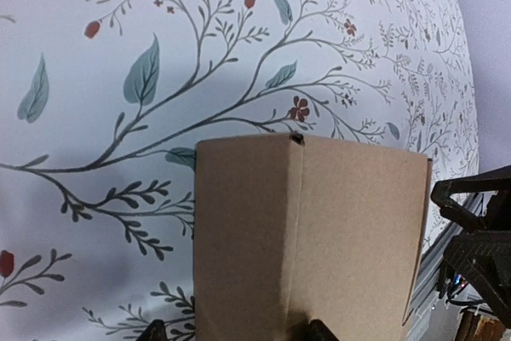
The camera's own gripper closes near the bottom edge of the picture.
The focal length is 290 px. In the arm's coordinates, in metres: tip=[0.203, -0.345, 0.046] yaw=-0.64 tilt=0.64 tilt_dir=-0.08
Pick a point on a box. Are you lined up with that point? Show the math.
Box: at (309, 222)
Where the gripper would land if lowered vertically: (184, 287)
Gap right in the image ≈ 0.018 m
Gap up in the image ≈ 0.042 m
Image right, in the arm's axes = (cos(yaw), sin(yaw)) = (cos(-0.64), sin(-0.64)) = (0.802, -0.597)
Image up, in the arm's axes = (-sin(yaw), cos(yaw)) = (0.597, 0.802)
Move = gap right · image right + gap up · image up = 0.018 · (0.802, -0.597) + 0.042 · (0.597, 0.802) = (0.040, 0.023) m
Goal = tip + move = (0.203, -0.345) + (0.040, 0.023) = (0.243, -0.322) m
Distance to move = √(0.040² + 0.023²) = 0.046 m
Lined up (within 0.02 m)? 0.046 ≥ 0.02, so no
